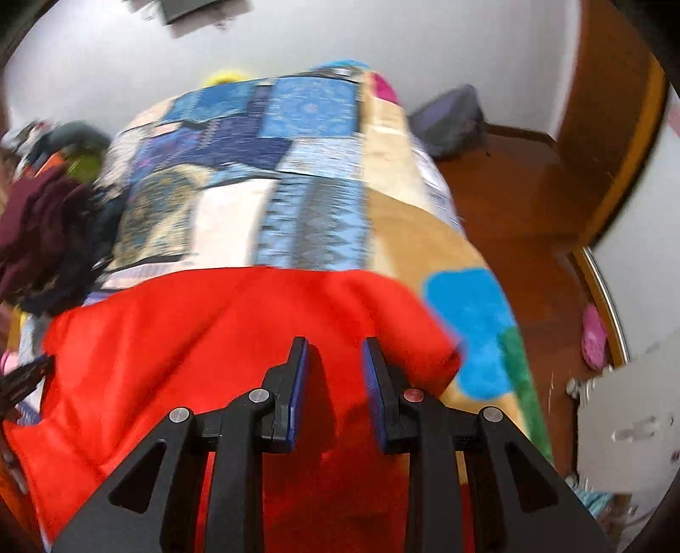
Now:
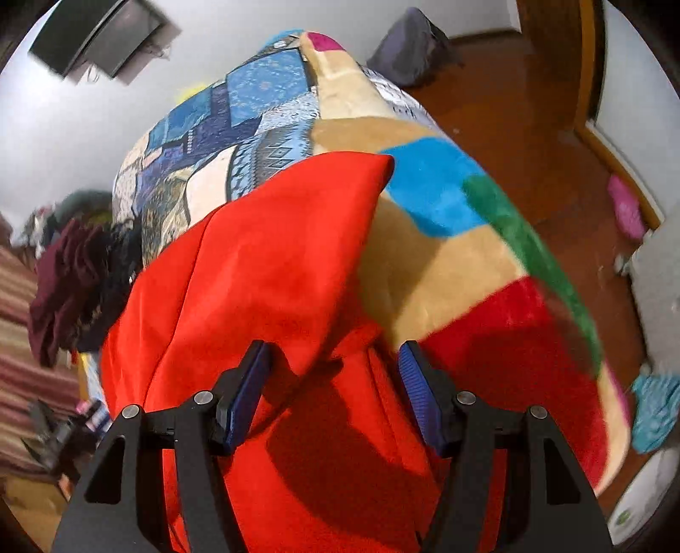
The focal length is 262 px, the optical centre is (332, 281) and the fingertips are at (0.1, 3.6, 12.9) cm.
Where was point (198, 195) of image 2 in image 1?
[213, 220]
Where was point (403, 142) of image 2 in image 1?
[457, 266]
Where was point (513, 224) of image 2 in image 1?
[529, 390]
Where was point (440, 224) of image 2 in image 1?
[477, 384]
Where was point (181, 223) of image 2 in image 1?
[181, 240]
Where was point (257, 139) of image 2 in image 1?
[302, 185]
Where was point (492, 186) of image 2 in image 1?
[520, 343]
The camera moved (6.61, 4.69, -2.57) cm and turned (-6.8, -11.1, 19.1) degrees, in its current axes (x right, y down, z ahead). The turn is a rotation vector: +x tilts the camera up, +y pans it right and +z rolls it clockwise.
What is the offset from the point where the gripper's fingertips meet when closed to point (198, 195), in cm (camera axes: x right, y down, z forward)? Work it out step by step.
Match in image 1: (213, 220)
Lens distortion: too large to triangulate
Depth by eye: about 25.7 cm
Right of the camera: about -15.1 cm
Down from the camera: about -9.8 cm
Offset = (right, down, depth) - fingertips = (-15.1, -9.8, 25.7) - (0.1, 3.6, 12.9) = (-15.2, -13.4, 12.8) cm
Is that point where the fingertips would close? no
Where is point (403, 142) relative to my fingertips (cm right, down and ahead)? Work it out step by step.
Match in image 1: (457, 266)
Lens distortion: large, but it has little effect on this depth
With the camera's turn undone = (457, 266) rotated by (6.8, 11.1, -19.1) degrees = (510, 176)
Disparity in x = 510 - 403 = 107 px
Pixels from centre = 510 - 332 = 178 px
Depth = (focal length * move right - pixels from centre * move ahead) / disparity = (262 * 6.61 - 178 * (-2.57)) / 107 = (1731.82 - (-457.46)) / 107 = 2189.28 / 107 = 20.5 cm
Right of the camera: about 6.4 cm
Down from the camera: about -12.5 cm
Offset = (right, down, depth) - fingertips = (6.4, -12.5, 20.5) - (0.1, 3.6, 12.9) = (6.3, -16.1, 7.6) cm
Is that point where the fingertips would close? no
